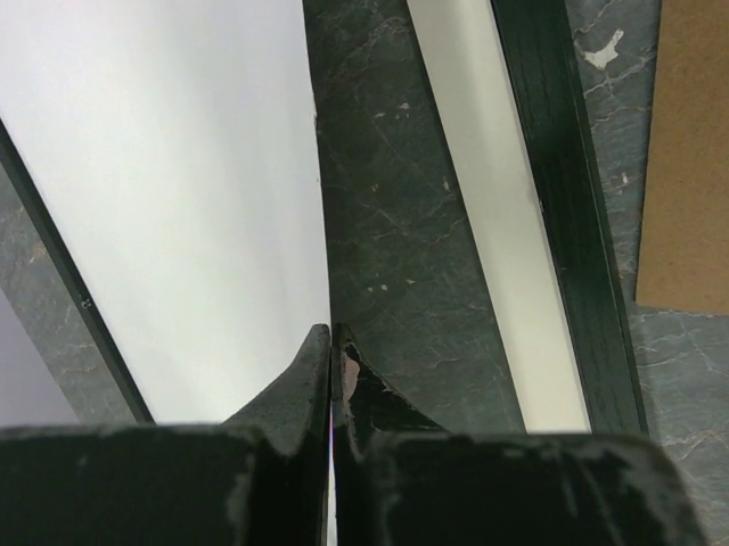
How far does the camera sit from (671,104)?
142 millimetres

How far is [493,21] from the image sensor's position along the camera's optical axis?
151 millimetres

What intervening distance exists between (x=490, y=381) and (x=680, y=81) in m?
0.127

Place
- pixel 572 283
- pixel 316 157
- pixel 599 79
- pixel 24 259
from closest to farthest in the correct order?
pixel 599 79 → pixel 572 283 → pixel 316 157 → pixel 24 259

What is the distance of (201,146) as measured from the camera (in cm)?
23.4

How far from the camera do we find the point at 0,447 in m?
0.032

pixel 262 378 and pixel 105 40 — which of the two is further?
pixel 262 378

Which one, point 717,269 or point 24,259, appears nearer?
point 717,269

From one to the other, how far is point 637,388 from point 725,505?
0.054 m

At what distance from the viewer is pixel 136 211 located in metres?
0.278

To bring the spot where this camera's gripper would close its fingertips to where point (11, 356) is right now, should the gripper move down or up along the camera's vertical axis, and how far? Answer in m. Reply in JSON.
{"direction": "down", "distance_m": 0.068}

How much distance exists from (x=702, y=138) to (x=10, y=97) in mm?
350

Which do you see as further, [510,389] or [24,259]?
[24,259]

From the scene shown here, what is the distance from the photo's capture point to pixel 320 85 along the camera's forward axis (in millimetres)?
192

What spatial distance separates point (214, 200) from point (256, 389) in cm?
11.9

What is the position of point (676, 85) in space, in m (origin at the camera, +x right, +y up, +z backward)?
(0.086, 0.052, -0.140)

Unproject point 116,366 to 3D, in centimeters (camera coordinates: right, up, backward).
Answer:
(-18.4, -7.0, -35.5)

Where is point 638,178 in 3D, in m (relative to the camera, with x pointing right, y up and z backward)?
(0.083, 0.029, -0.154)

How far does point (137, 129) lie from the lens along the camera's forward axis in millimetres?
250

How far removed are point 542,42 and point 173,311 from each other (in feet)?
0.822

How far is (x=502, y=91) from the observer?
15.9 cm

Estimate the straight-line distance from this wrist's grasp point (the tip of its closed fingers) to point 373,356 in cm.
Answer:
9.3

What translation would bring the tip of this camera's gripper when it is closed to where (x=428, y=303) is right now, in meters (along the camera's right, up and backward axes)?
(0.037, 0.006, -0.061)

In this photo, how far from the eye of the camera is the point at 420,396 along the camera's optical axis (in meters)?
0.234

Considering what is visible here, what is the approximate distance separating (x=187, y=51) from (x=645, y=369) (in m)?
0.224

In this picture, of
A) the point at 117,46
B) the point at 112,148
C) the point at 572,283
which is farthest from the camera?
the point at 112,148

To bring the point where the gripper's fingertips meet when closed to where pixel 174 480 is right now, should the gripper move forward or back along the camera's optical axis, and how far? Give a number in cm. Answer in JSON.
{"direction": "back", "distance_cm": 11.8}
